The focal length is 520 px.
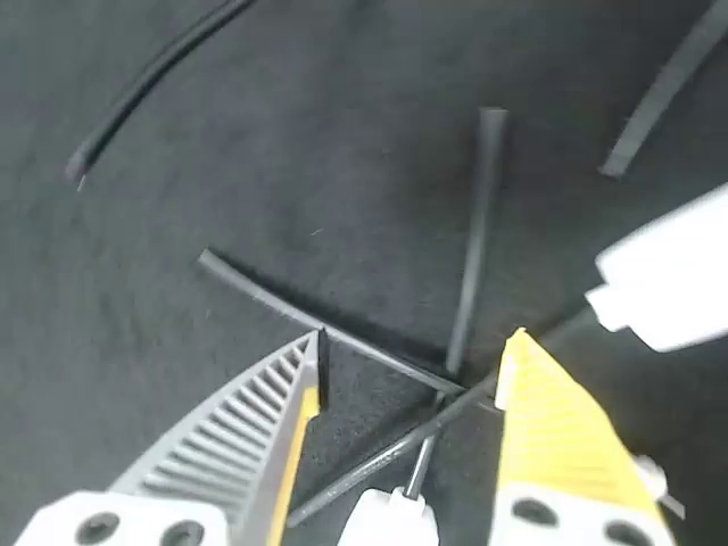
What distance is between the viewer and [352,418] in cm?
18.0

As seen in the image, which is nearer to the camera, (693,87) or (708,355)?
(693,87)

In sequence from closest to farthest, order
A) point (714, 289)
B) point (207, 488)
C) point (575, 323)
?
point (207, 488) → point (714, 289) → point (575, 323)

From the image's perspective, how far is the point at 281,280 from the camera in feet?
0.554

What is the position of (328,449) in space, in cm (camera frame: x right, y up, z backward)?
(-0.8, -6.5, -18.4)

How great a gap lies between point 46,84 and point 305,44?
0.080 metres

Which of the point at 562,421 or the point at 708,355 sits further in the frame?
the point at 708,355

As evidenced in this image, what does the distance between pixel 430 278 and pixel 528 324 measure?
35mm

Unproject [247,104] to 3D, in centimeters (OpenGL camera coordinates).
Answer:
(-3.1, 4.9, -15.5)

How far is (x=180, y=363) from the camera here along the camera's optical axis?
17.9cm

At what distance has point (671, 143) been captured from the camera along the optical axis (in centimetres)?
15.1

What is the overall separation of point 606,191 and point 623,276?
2.6 cm

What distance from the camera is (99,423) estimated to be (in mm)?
189

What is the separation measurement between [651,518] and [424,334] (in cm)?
10.1

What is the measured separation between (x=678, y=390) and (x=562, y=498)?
123 mm

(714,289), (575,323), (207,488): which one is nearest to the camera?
(207,488)

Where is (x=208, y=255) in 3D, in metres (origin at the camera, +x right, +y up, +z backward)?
(-0.046, 0.004, -0.168)

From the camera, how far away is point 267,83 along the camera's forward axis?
0.153m

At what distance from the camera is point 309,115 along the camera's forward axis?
0.155 m

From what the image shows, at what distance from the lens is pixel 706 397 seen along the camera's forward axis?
0.560ft

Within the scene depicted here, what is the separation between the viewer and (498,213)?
0.520 feet
